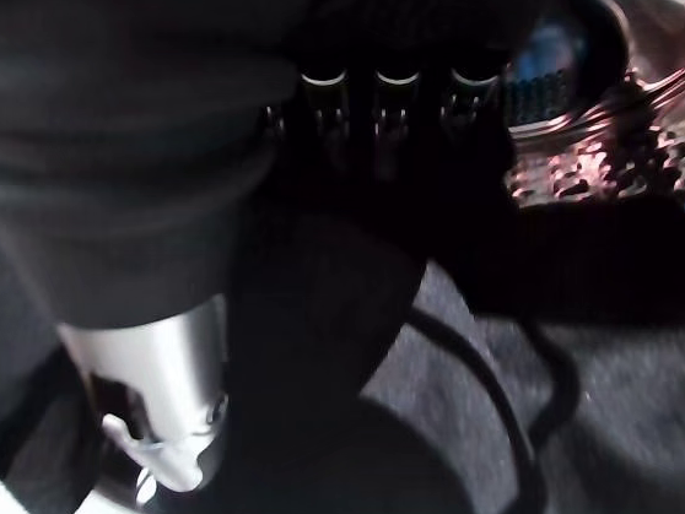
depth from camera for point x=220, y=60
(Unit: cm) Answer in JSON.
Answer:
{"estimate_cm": 5.1}
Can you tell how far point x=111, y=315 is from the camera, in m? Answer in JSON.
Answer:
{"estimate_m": 0.065}
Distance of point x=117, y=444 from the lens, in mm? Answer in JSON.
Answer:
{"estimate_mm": 88}
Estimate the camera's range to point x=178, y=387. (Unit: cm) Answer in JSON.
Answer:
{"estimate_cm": 7.4}
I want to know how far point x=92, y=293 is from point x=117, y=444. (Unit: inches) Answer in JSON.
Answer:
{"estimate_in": 1.8}
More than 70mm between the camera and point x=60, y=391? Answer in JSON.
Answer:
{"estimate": true}
